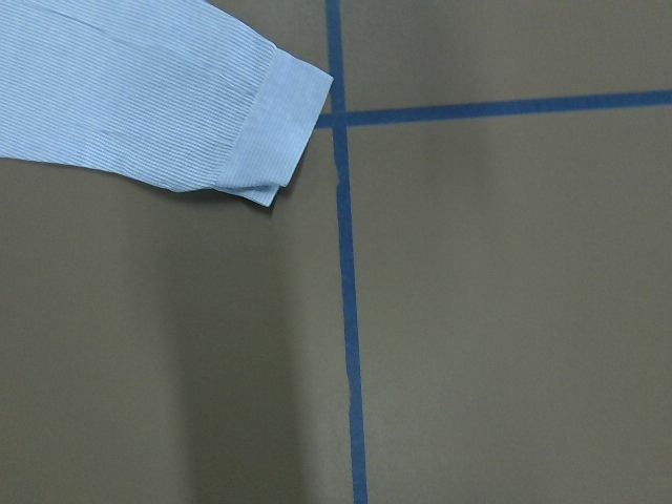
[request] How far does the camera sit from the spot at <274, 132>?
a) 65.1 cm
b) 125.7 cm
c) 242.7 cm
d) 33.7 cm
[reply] d) 33.7 cm
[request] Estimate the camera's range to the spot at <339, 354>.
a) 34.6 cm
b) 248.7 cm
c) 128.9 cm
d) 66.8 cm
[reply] a) 34.6 cm
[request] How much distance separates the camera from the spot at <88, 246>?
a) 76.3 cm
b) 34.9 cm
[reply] b) 34.9 cm
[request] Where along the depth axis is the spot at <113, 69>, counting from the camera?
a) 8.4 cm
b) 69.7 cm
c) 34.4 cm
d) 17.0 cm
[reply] c) 34.4 cm
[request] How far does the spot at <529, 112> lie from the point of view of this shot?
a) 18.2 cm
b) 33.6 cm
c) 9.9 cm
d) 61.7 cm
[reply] b) 33.6 cm
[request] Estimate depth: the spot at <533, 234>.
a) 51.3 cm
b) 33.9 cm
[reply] b) 33.9 cm
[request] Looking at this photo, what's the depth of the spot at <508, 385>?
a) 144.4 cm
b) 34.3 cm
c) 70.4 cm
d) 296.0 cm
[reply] b) 34.3 cm
